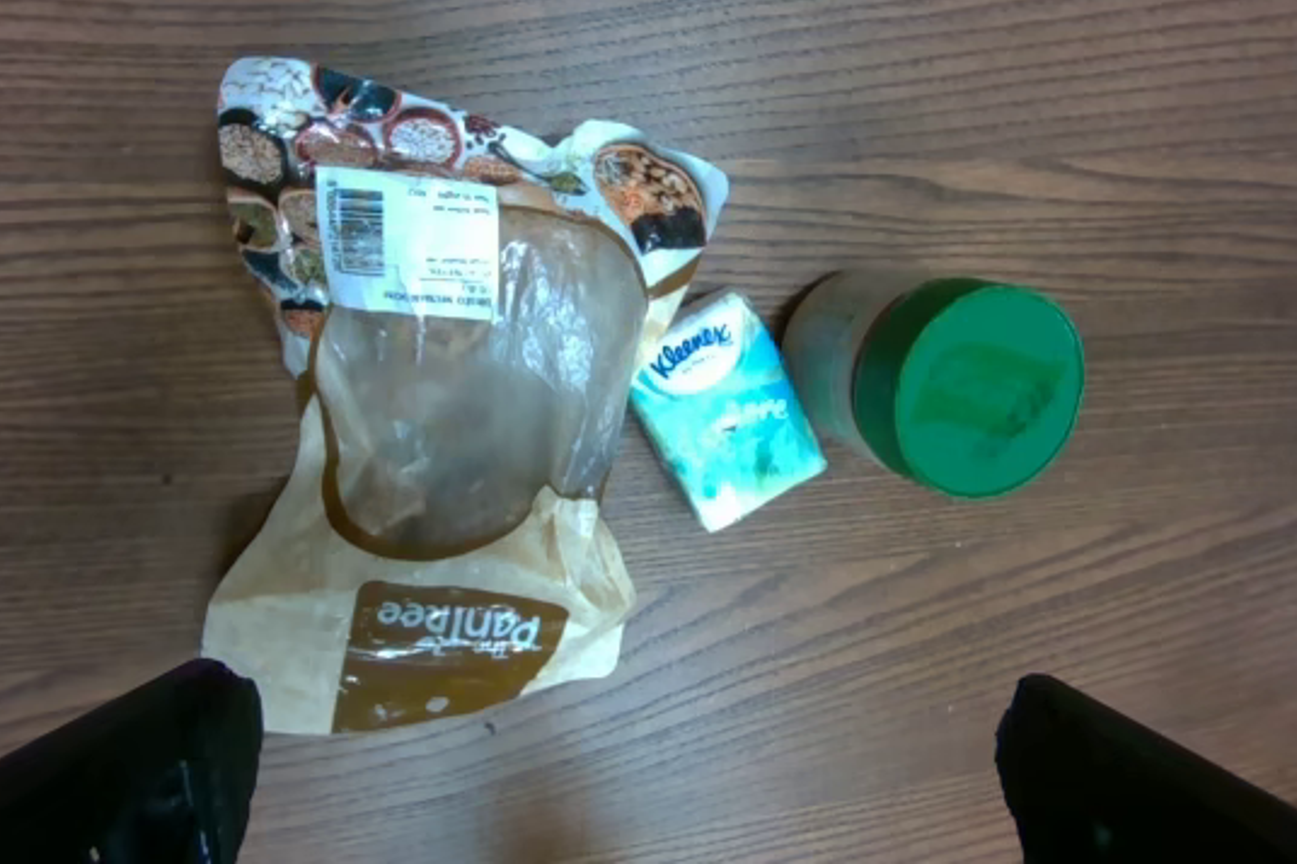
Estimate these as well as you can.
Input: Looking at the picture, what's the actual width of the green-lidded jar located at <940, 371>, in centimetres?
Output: About 6.3 cm across.
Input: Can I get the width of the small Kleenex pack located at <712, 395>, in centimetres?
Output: 5.2 cm
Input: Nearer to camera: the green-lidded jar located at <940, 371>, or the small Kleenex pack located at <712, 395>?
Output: The green-lidded jar is closest.
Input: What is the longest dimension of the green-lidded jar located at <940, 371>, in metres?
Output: Maybe 0.089 m.
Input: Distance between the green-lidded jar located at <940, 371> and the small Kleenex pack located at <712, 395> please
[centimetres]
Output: Roughly 7.7 cm in a straight line.
